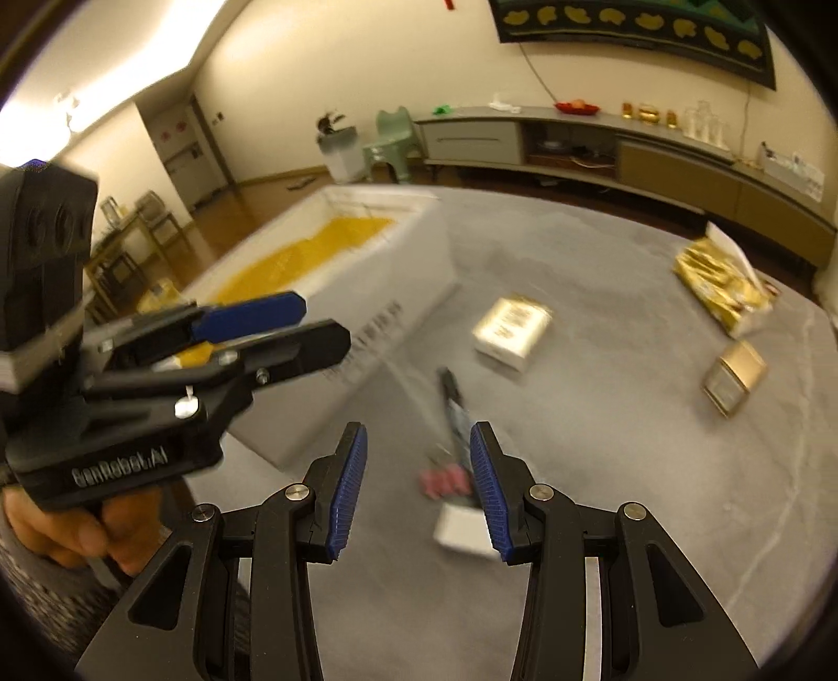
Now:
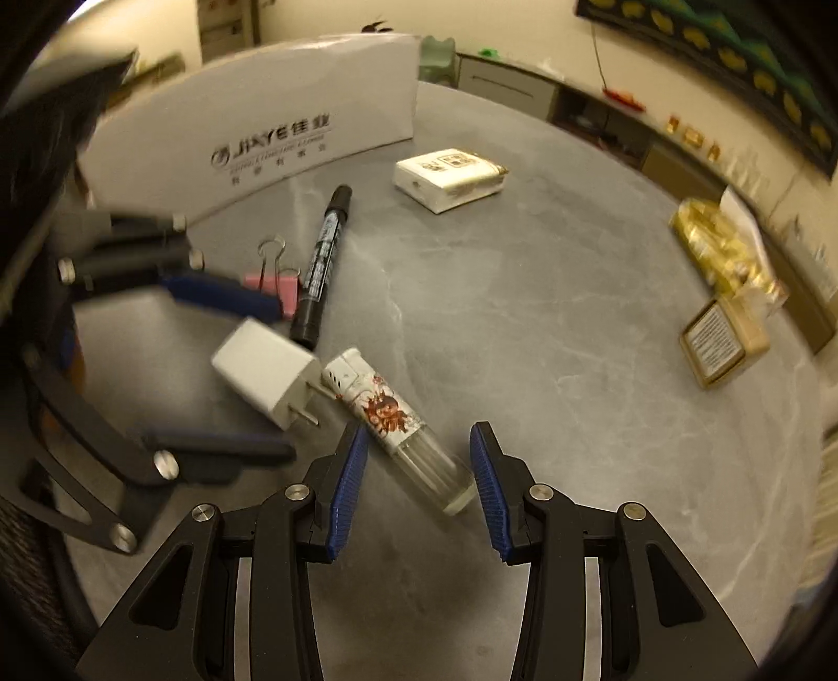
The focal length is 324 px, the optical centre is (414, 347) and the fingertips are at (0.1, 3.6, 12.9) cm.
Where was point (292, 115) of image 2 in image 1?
[371, 313]
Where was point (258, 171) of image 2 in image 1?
[359, 366]
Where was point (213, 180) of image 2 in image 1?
[329, 388]
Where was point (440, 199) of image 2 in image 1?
[519, 360]
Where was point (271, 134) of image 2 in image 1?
[362, 336]
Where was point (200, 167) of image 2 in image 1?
[316, 383]
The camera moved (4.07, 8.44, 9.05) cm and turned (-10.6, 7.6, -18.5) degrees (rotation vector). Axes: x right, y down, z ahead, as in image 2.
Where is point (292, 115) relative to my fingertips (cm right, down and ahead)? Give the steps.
Match in image 1: (371, 313)
Lens distortion: too large to triangulate
Depth by eye ≈ 19.6 cm
Right of the camera ≈ -9.8 cm
Down from the camera ≈ -18.5 cm
Offset = (right, down, depth) - fingertips = (-9.8, -18.5, 19.6) - (0.1, 3.6, 12.9) = (-9.9, -22.1, 6.7) cm
Between the fingers? no
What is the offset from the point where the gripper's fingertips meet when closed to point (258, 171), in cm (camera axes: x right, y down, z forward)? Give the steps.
Match in image 1: (359, 366)
Lens distortion: too large to triangulate
Depth by eye ≈ 21.8 cm
Right of the camera ≈ -13.0 cm
Down from the camera ≈ -14.7 cm
Offset = (right, down, depth) - fingertips = (-13.0, -14.7, 21.8) - (0.1, 3.6, 12.9) = (-13.1, -18.3, 8.9) cm
Between the fingers? no
